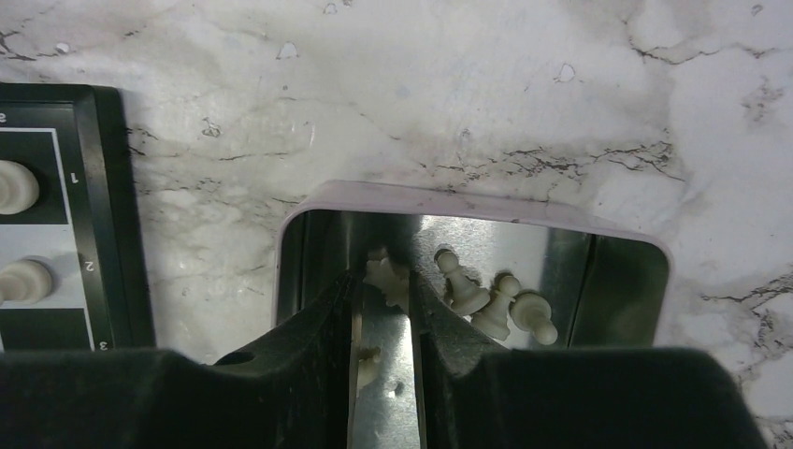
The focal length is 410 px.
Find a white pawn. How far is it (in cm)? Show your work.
Position in the image: (469, 295)
Endpoints: (436, 262), (478, 310)
Size in pixels = sqrt((478 - 436)^2 + (310 - 262)^2) = 64 px
Physical size ≈ 2.5 cm
Distance from the camera = focal length * physical size / size in pixels = 410 * 2.5 / 64 = 16.0 cm
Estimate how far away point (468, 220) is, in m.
0.161
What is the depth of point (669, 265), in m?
0.114
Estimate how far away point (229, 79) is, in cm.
14.8
